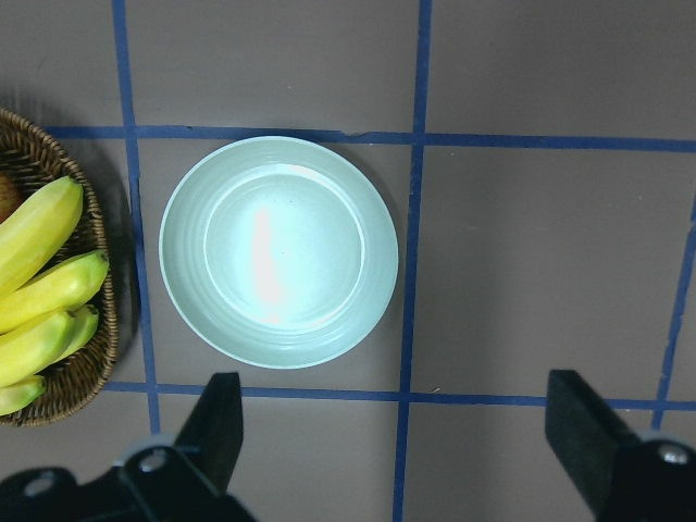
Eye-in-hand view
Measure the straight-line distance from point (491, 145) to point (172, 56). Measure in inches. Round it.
My estimate is 11 inches.
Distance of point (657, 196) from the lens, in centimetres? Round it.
Close to 43 centimetres.
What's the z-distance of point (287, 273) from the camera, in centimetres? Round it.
It's roughly 44 centimetres from the lens.
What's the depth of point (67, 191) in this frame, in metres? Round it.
The depth is 0.38 metres.
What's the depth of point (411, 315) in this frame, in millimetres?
Estimated at 458 millimetres.
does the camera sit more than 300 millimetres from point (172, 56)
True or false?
true
